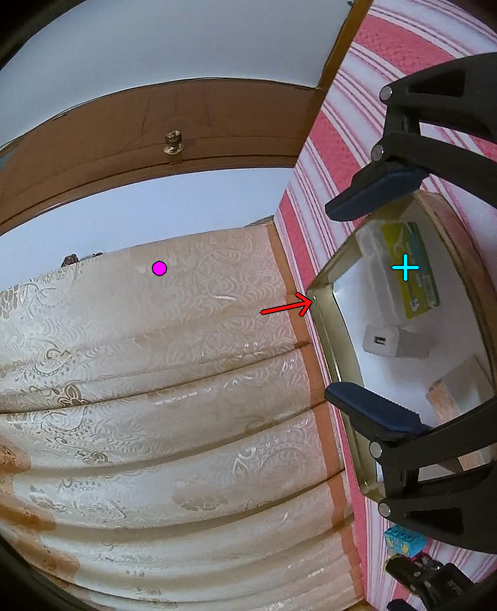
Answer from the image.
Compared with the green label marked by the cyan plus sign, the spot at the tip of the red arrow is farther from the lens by 15 cm.
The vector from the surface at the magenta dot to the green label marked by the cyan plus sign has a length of 36 cm.
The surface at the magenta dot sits 37 cm from the camera.
